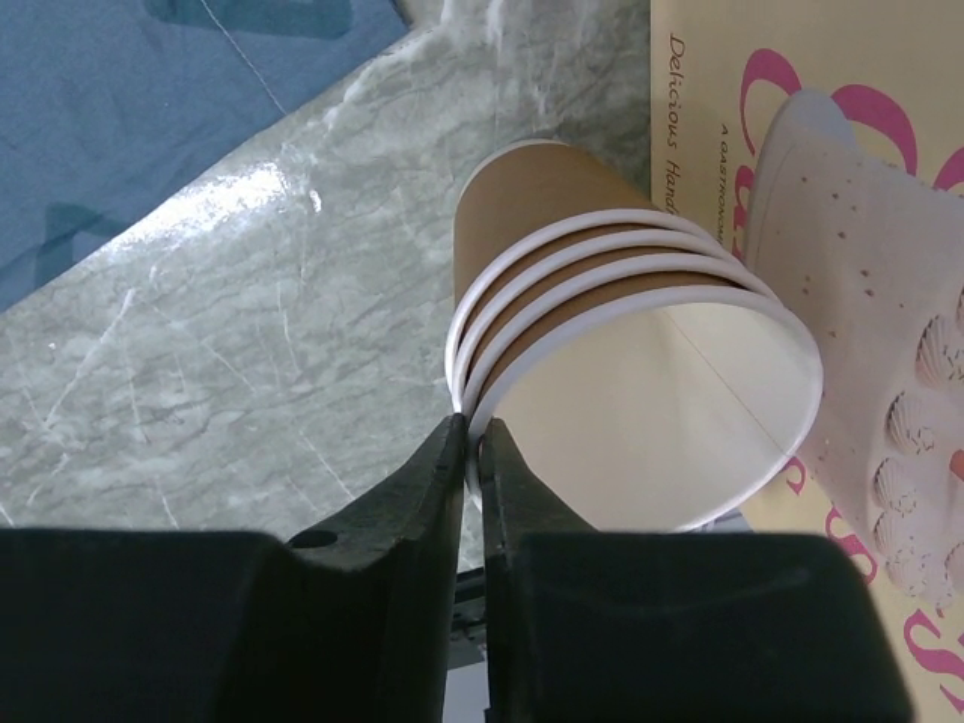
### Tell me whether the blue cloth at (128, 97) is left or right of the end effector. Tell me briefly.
Left!

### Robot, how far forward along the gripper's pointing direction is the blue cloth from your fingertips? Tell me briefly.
Roughly 102mm.

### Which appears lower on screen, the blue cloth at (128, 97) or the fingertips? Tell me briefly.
The fingertips are lower in the picture.

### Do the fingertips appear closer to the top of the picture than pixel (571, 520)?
Yes.

